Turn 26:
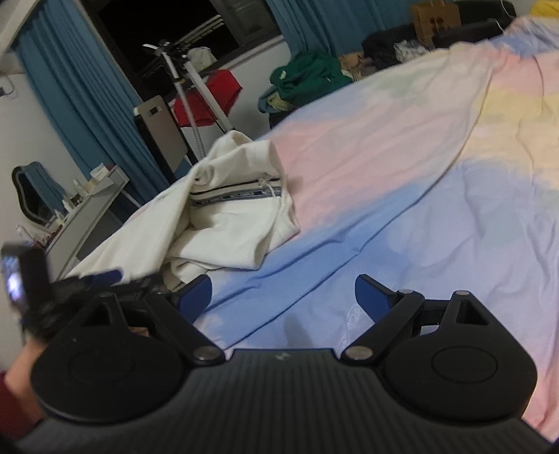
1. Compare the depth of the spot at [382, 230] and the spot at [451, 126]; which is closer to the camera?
the spot at [382, 230]
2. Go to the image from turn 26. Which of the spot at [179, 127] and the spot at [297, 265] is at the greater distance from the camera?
the spot at [179, 127]
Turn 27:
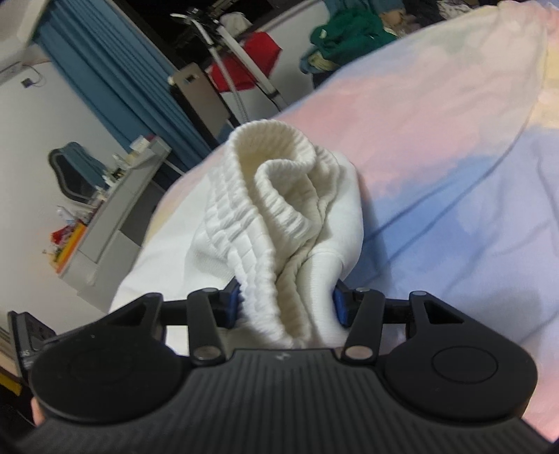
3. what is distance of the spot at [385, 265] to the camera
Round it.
approx. 20 centimetres
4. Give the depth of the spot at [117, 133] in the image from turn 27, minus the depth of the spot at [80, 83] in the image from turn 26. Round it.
52 centimetres
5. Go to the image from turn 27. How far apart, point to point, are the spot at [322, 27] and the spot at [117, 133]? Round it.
approx. 183 centimetres
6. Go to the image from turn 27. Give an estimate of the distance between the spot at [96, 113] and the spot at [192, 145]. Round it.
approx. 99 centimetres
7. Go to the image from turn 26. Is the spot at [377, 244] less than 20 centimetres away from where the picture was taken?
no
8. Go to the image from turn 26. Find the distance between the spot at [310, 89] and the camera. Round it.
approx. 117 centimetres
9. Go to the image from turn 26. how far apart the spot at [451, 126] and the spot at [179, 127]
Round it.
approx. 133 centimetres
